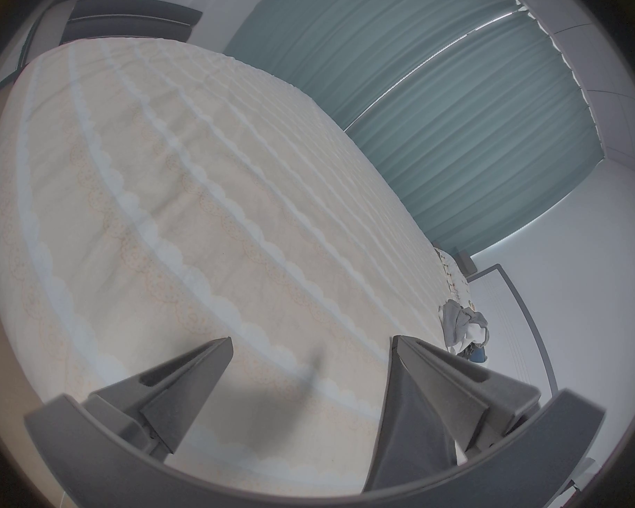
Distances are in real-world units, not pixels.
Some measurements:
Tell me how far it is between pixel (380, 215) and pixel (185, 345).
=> 544 millimetres
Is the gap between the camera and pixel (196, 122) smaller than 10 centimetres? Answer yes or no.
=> No
